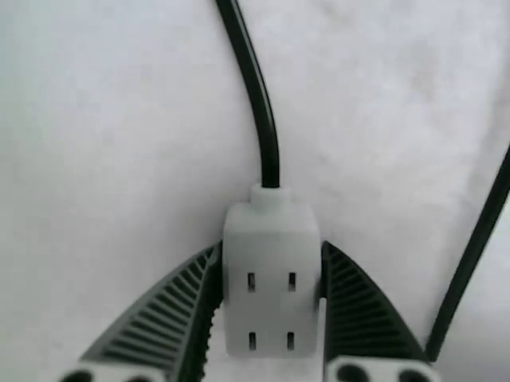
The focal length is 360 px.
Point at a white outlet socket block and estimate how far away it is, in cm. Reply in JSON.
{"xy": [272, 238], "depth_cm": 10.9}
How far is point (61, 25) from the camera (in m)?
0.098
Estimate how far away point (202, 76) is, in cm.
10.6
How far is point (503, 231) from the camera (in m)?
0.138
